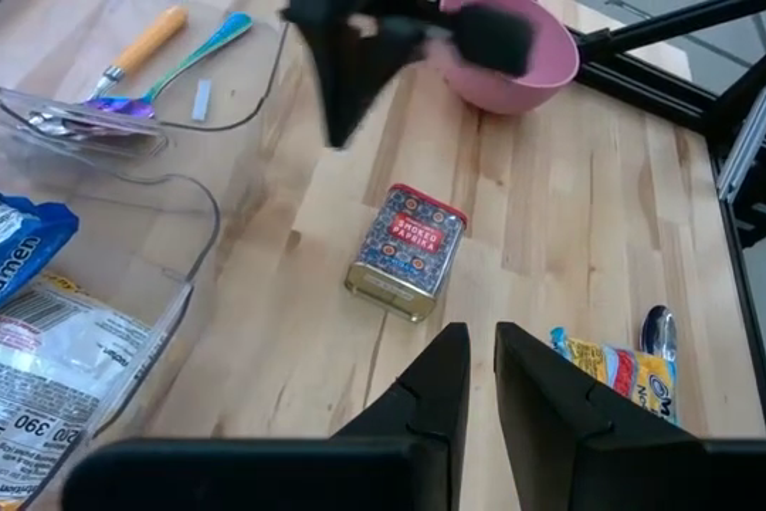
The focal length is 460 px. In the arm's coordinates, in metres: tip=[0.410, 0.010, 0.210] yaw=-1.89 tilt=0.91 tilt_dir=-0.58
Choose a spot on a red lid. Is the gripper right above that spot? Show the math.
Red lid: pixel (453, 210)
Where the gripper would land: (349, 452)
Offset right in the picture: about 0.056 m
Offset up in the picture: about 0.169 m
Picture right, in the arm's axes = (cos(yaw), sin(yaw)) = (cos(-1.89), sin(-1.89)) = (-0.314, -0.949)
Picture up, in the arm's axes = (-sin(yaw), cos(yaw)) = (0.949, -0.314)
Move = offset right * picture right + offset up * picture up = 0.056 * (-0.314, -0.949) + 0.169 * (0.949, -0.314) = (0.143, -0.106) m
Goal = tip + move = (0.410, 0.010) + (0.143, -0.106) = (0.553, -0.096) m
Distance to move = sqrt(0.143^2 + (-0.106)^2) = 0.178 m
Lined up (within 0.02 m)? 0.178 >= 0.02, so no
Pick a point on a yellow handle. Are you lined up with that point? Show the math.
Yellow handle: pixel (169, 23)
Where the gripper would land: (349, 452)
Offset right in the picture: about -0.194 m
Offset up in the picture: about 0.340 m
Picture right, in the arm's axes = (cos(yaw), sin(yaw)) = (cos(-1.89), sin(-1.89)) = (-0.314, -0.949)
Picture up, in the arm's axes = (-sin(yaw), cos(yaw)) = (0.949, -0.314)
Move = offset right * picture right + offset up * picture up = -0.194 * (-0.314, -0.949) + 0.340 * (0.949, -0.314) = (0.384, 0.077) m
Goal = tip + move = (0.410, 0.010) + (0.384, 0.077) = (0.794, 0.087) m
Distance to move = sqrt(0.384^2 + 0.077^2) = 0.392 m
Lined up (within 0.02 m)? 0.392 >= 0.02, so no
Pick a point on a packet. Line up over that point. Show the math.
Packet: pixel (639, 374)
Where the gripper would land: (349, 452)
Offset right in the picture: about 0.209 m
Offset up in the picture: about 0.061 m
Picture right, in the arm's axes = (cos(yaw), sin(yaw)) = (cos(-1.89), sin(-1.89)) = (-0.314, -0.949)
Picture up, in the arm's axes = (-sin(yaw), cos(yaw)) = (0.949, -0.314)
Move = offset right * picture right + offset up * picture up = 0.209 * (-0.314, -0.949) + 0.061 * (0.949, -0.314) = (-0.008, -0.217) m
Goal = tip + move = (0.410, 0.010) + (-0.008, -0.217) = (0.402, -0.207) m
Distance to move = sqrt((-0.008)^2 + (-0.217)^2) = 0.217 m
Lined up to begin with (within 0.02 m)? 0.217 >= 0.02, so no
